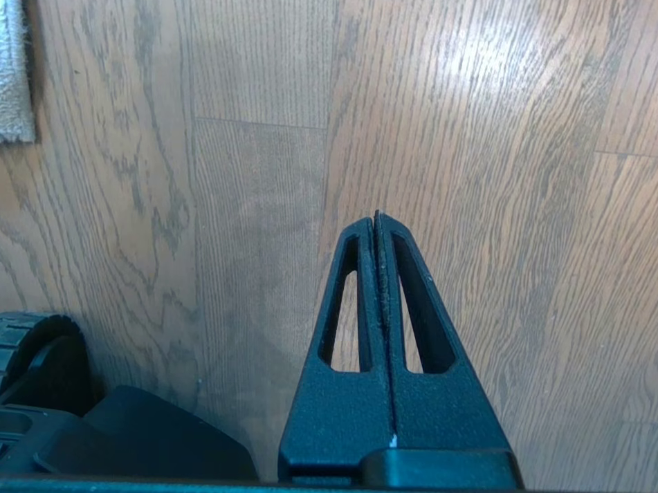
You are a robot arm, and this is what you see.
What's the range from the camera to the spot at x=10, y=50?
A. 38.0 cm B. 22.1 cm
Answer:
A
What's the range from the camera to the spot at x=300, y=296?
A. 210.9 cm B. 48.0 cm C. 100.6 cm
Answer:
B
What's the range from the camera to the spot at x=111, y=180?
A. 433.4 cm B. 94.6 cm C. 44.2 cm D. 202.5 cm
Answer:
C
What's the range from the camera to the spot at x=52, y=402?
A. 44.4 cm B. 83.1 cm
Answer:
A
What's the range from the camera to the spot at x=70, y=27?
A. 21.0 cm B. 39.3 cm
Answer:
B
